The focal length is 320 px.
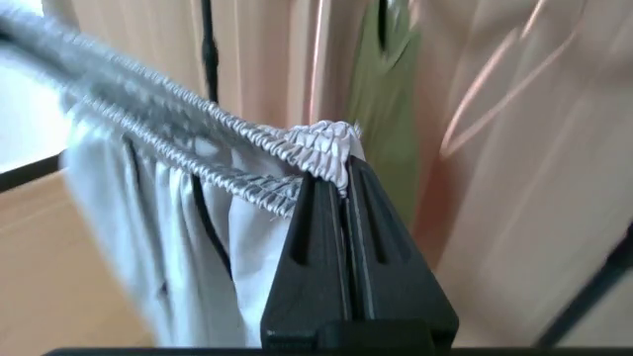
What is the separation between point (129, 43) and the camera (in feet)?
3.011

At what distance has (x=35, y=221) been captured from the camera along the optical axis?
1327 mm

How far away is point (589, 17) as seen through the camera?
0.453 m

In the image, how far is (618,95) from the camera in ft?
1.583

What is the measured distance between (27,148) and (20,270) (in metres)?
0.721

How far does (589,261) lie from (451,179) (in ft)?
1.021

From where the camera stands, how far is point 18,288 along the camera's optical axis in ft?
3.574

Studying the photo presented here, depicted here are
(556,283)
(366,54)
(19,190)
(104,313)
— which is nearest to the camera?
(366,54)

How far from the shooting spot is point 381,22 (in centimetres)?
46.4

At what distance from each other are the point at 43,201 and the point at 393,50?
64.95 inches

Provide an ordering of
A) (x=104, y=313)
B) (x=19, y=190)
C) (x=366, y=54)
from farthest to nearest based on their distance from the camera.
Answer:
1. (x=19, y=190)
2. (x=104, y=313)
3. (x=366, y=54)

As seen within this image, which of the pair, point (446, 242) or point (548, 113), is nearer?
point (548, 113)

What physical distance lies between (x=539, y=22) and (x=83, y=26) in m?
1.159

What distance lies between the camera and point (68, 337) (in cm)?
96.1

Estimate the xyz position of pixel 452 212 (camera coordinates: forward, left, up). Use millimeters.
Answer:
(720, -306, -72)

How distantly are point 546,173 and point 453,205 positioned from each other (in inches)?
7.23

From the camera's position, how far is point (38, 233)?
127.5 cm

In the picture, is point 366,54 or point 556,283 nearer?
point 366,54

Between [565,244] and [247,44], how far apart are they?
789 mm

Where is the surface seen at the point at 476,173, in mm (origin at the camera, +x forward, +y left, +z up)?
(650, -325, 13)

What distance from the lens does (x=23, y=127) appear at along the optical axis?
149.5 cm

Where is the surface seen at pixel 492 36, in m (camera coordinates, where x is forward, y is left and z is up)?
(0.517, -0.285, 0.233)

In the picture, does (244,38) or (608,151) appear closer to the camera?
(608,151)
